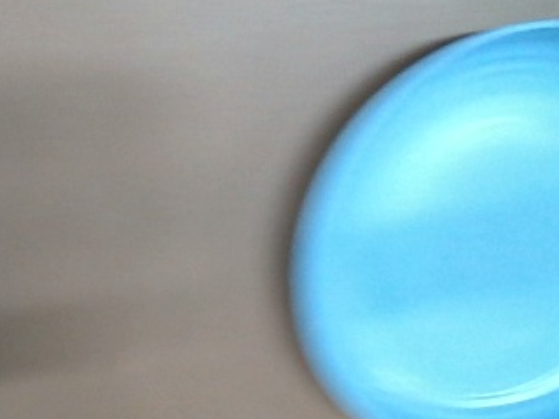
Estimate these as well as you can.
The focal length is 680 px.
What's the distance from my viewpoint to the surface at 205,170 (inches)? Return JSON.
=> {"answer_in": 11.5}
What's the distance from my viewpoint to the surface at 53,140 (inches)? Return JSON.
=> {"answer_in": 10.8}
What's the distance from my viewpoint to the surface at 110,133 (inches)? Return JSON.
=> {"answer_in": 11.0}
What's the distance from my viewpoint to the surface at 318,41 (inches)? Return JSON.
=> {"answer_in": 11.5}
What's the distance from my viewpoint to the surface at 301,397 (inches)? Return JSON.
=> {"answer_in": 12.9}
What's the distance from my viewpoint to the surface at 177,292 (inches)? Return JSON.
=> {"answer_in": 11.9}
